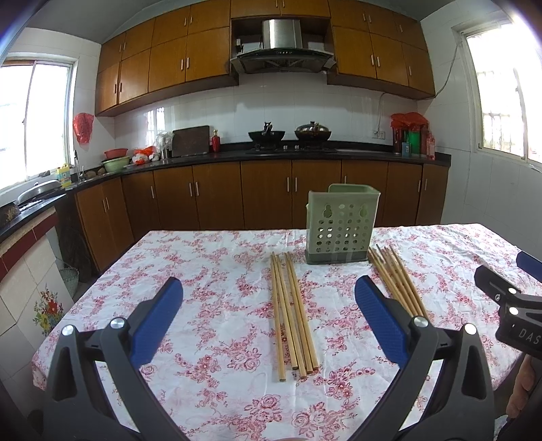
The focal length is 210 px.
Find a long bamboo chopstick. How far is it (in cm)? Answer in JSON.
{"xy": [273, 276], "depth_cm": 35.4}
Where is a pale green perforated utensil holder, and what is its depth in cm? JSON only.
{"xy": [341, 215], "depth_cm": 35.3}
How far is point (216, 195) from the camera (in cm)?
155.9
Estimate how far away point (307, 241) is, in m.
0.393
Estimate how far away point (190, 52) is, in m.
1.284
